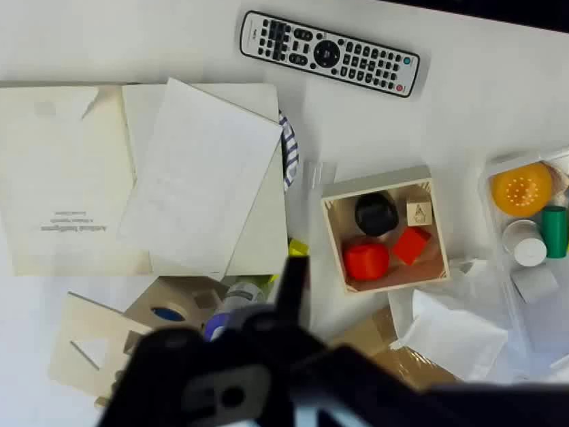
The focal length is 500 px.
Is distance camera to the spot at (22, 217) smaller than 110cm?

yes

Which has the lower depth value, the spot at (207, 395) or the spot at (271, 262)?

the spot at (207, 395)

Camera distance of the spot at (294, 39) (cm)?

57.1cm

Work out how far the spot at (489, 263) is from the camera's viewpoint. (in cm)

59.9cm

In this picture, how far from the camera is the spot at (109, 124) (cm)?

62.0cm

Find the distance between the spot at (362, 247) and the camera. (in cm)

61.6cm

